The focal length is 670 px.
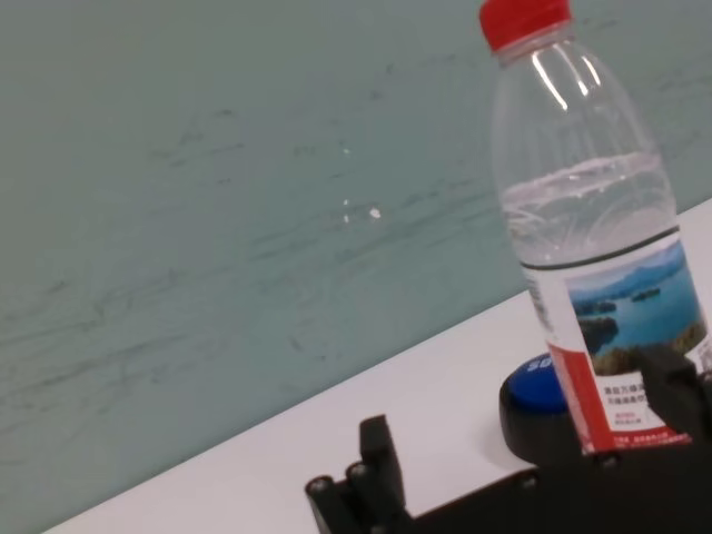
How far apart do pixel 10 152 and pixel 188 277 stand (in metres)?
0.148

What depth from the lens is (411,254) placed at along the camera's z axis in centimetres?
58.9

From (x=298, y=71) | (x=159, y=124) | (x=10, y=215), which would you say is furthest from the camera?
(x=298, y=71)

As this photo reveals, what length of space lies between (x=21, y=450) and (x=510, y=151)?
1.373 ft

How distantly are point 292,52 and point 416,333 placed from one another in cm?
25.9

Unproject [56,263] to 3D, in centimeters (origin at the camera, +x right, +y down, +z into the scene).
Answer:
(-22.1, -1.2, 48.5)

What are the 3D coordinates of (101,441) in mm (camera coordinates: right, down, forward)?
(-198, 122, 508)

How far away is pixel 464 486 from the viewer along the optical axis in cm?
36.5

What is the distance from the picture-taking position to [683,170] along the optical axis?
0.695 m

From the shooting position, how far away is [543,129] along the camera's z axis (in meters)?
0.247

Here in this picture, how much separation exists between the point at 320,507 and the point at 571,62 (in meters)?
0.179

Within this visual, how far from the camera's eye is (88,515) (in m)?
0.494

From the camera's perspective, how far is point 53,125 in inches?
18.72

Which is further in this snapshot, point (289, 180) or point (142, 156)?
point (289, 180)

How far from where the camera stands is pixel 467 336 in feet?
1.878

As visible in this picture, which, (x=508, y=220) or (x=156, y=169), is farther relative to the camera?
(x=156, y=169)

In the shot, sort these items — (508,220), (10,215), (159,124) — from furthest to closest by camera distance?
(159,124) > (10,215) > (508,220)

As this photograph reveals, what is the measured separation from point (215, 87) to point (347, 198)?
0.136 meters

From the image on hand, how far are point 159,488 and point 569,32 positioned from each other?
416 millimetres

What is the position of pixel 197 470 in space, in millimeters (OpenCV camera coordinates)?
(-125, 143, 506)

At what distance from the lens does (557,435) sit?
34.1 centimetres

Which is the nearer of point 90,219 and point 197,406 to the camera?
point 90,219

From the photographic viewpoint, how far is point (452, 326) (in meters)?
0.610
